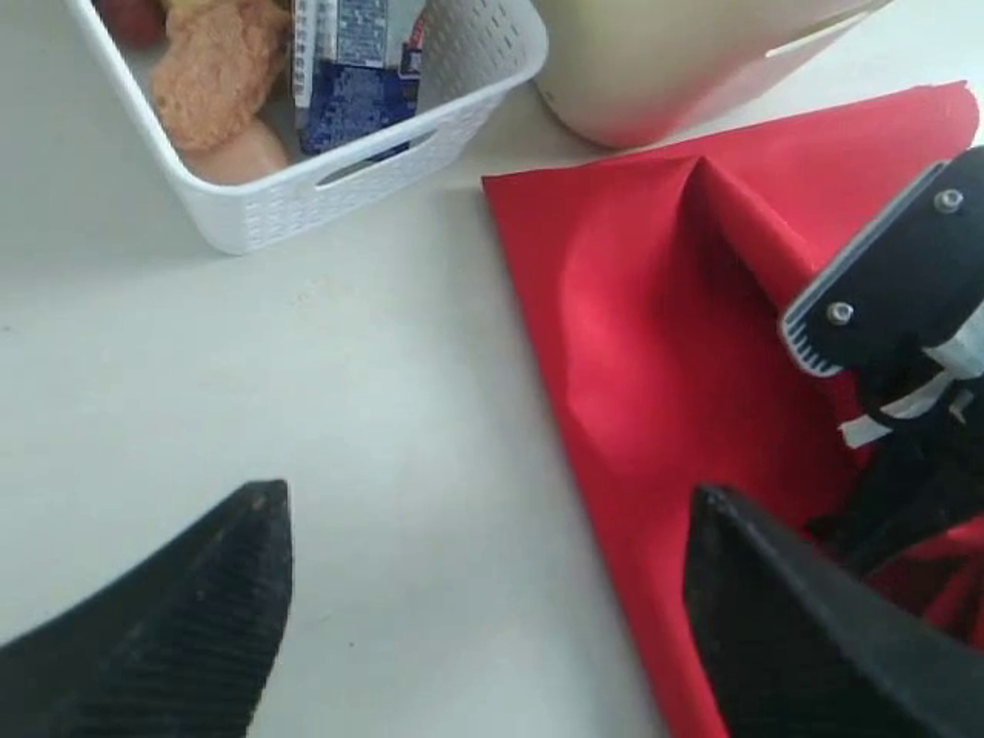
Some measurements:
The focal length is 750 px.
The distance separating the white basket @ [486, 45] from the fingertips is 0.24 metres.
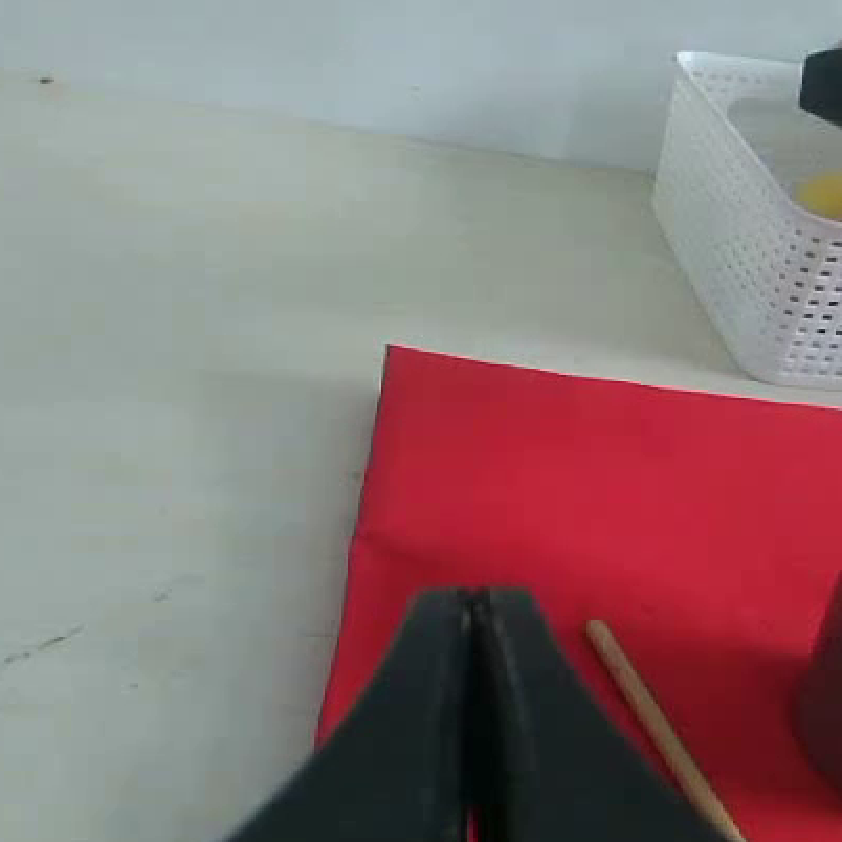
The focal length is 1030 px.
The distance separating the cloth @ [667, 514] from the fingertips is 0.28 metres.
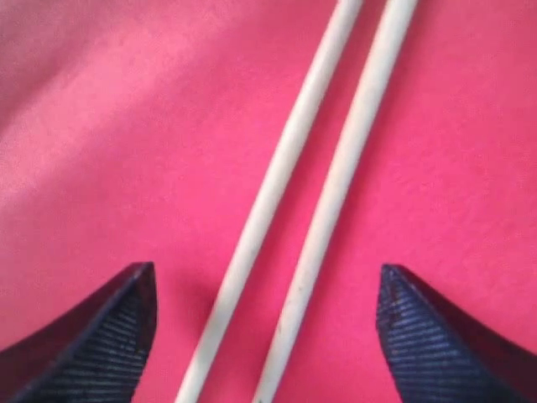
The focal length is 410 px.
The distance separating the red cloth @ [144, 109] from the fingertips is 0.06 metres.
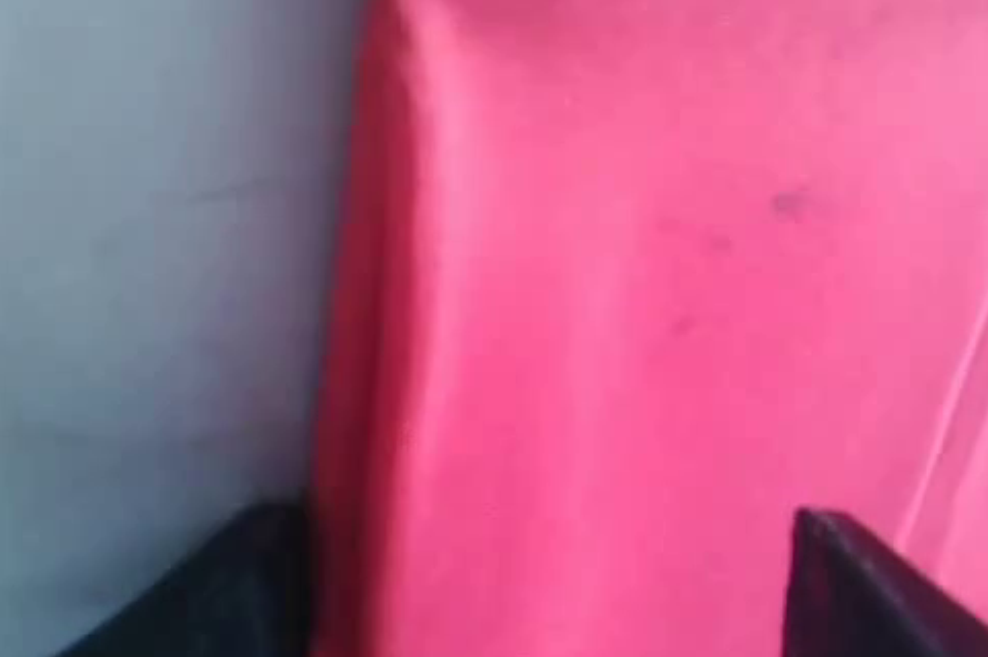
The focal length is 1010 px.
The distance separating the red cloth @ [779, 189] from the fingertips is 0.08 metres.
